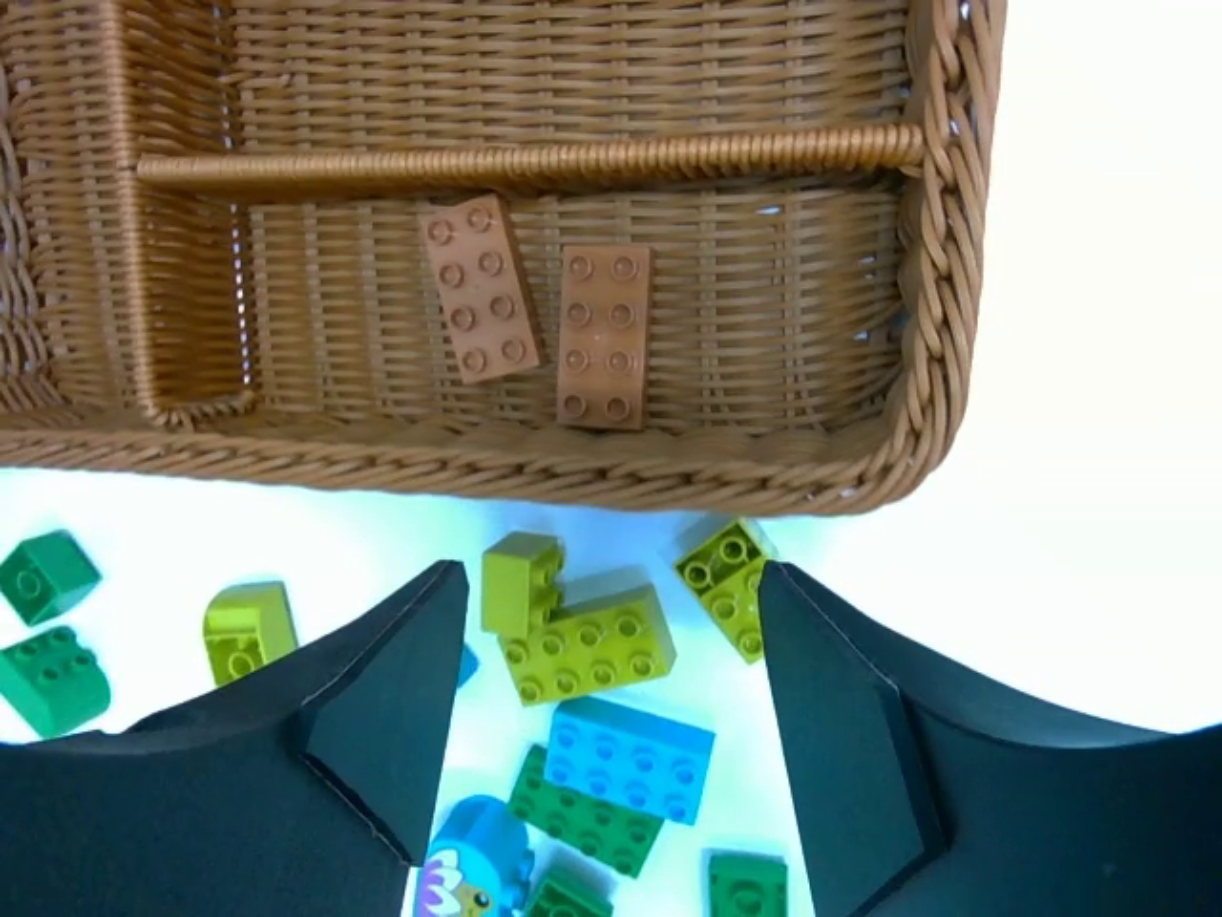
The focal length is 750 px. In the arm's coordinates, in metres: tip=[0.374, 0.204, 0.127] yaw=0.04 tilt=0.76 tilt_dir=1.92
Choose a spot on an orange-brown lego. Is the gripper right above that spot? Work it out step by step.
Orange-brown lego: at (468, 237)
Where the gripper would land: (687, 504)
Error right in the image: about -0.088 m
Error up in the image: about 0.088 m
Image right, in the arm's axes = (cos(yaw), sin(yaw)) = (cos(0.04), sin(0.04)) = (0.999, 0.040)
Image up, in the arm's axes = (-sin(yaw), cos(yaw)) = (-0.040, 0.999)
Move = error right * image right + error up * image up = -0.088 * (0.999, 0.040) + 0.088 * (-0.040, 0.999) = (-0.091, 0.084) m
New position = tip + move = (0.374, 0.204) + (-0.091, 0.084) = (0.283, 0.288) m
Distance to move = sqrt((-0.091)^2 + 0.084^2) = 0.124 m
Lined up (within 0.02 m)? 0.124 >= 0.02, so no
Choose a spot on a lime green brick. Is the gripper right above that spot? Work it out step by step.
Lime green brick: at (249, 621)
Where the gripper would land: (687, 504)
Error right in the image: about -0.201 m
Error up in the image: about -0.068 m
Image right, in the arm's axes = (cos(yaw), sin(yaw)) = (cos(0.04), sin(0.04)) = (0.999, 0.040)
Image up, in the arm's axes = (-sin(yaw), cos(yaw)) = (-0.040, 0.999)
Move = error right * image right + error up * image up = -0.201 * (0.999, 0.040) + (-0.068) * (-0.040, 0.999) = (-0.198, -0.076) m
New position = tip + move = (0.374, 0.204) + (-0.198, -0.076) = (0.176, 0.128) m
Distance to move = sqrt((-0.198)^2 + (-0.076)^2) = 0.212 m
Lined up (within 0.02 m)? 0.212 >= 0.02, so no
